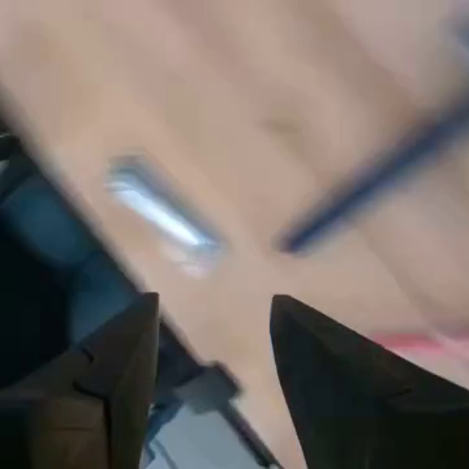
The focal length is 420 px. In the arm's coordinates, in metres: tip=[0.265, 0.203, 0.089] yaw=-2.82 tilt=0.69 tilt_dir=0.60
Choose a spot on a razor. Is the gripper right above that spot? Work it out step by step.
Razor: pixel (382, 170)
Where the gripper would land: (351, 193)
Gap right in the image ≈ 0.009 m
Gap up in the image ≈ 0.012 m
Image right, in the arm's axes = (cos(yaw), sin(yaw)) = (cos(-2.82), sin(-2.82)) = (-0.949, -0.316)
Image up, in the arm's axes = (-sin(yaw), cos(yaw)) = (0.316, -0.949)
Move = gap right × image right + gap up × image up = 0.009 × (-0.949, -0.316) + 0.012 × (0.316, -0.949) = (-0.005, -0.014) m
New position = tip + move = (0.265, 0.203) + (-0.005, -0.014) = (0.260, 0.189) m
Distance to move = √((-0.005)² + (-0.014)²) = 0.015 m
Lined up (within 0.02 m)? 0.015 < 0.02, so yes
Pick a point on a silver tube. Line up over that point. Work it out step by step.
Silver tube: pixel (159, 223)
Where the gripper would land: (351, 193)
Gap right in the image ≈ -0.100 m
Gap up in the image ≈ -0.047 m
Image right, in the arm's axes = (cos(yaw), sin(yaw)) = (cos(-2.82), sin(-2.82)) = (-0.949, -0.316)
Image up, in the arm's axes = (-sin(yaw), cos(yaw)) = (0.316, -0.949)
Move = gap right × image right + gap up × image up = -0.100 × (-0.949, -0.316) + (-0.047) × (0.316, -0.949) = (0.080, 0.076) m
New position = tip + move = (0.265, 0.203) + (0.080, 0.076) = (0.345, 0.279) m
Distance to move = √(0.080² + 0.076²) = 0.110 m
Lined up to begin with (within 0.02 m)? 0.110 ≥ 0.02, so no
